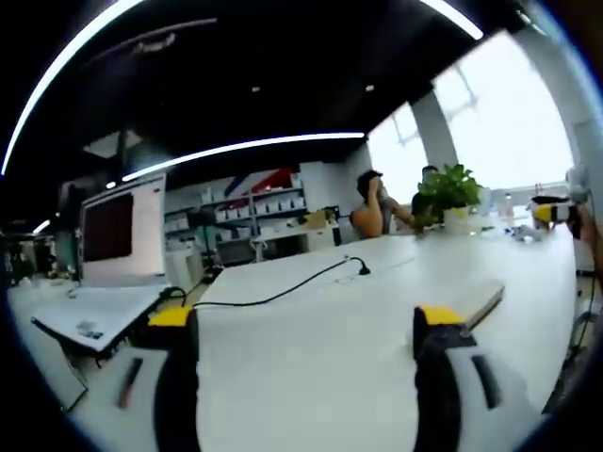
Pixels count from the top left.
Please identify which of the white table at column 311, row 377 and pixel column 270, row 206 is nearest the camera.
white table at column 311, row 377
how far away is pixel column 178, row 170 from the camera in this shot
Report lengths in feet.
14
Depth estimate for pixel column 387, row 160, please. Report lengths in feet.
12
Given pixel column 449, row 100 and pixel column 338, row 117, return the one farther from the camera.
pixel column 338, row 117
